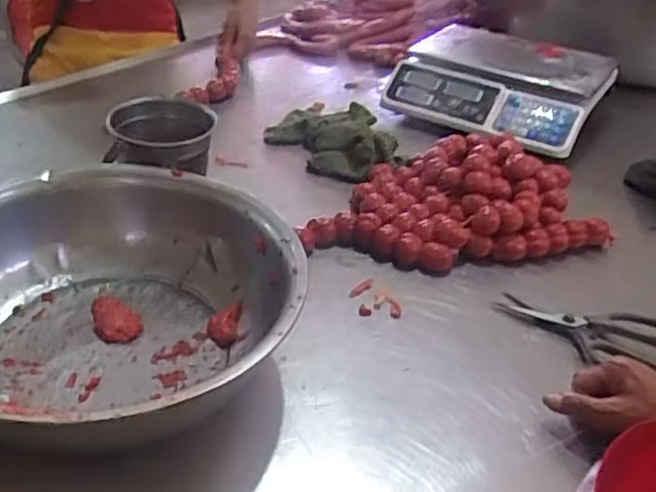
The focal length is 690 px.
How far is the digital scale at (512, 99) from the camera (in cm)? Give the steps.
Edges: (397, 63), (589, 117)
True size ≈ 35.0 cm
Size in pixels = √((589 − 397)² + (117 − 63)²) = 199 px
Distance = focal length × true size ÷ size in pixels = 690 × 35.0 ÷ 199 = 121.4 cm
